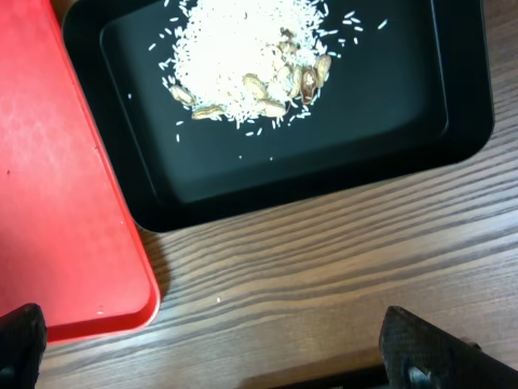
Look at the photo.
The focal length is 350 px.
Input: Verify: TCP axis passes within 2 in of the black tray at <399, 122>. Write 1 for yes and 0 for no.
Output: 0
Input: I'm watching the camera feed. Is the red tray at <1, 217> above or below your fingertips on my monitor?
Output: Above.
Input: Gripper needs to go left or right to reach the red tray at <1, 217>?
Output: Left.
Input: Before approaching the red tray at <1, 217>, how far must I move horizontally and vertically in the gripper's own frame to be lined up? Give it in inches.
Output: 8.7 in to the left, then 4.0 in down.
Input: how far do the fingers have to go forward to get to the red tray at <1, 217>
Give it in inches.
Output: 9.7 in.
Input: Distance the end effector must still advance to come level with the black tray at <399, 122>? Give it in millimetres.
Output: 198 mm.
